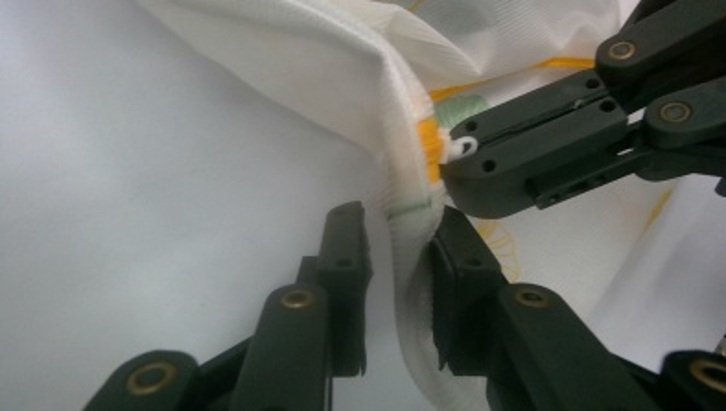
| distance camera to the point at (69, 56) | 12.6 centimetres |
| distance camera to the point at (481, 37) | 16.7 centimetres |
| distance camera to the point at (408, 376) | 15.6 centimetres |
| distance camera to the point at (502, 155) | 9.6 centimetres |
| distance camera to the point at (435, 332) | 8.8 centimetres |
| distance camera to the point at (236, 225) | 14.0 centimetres |
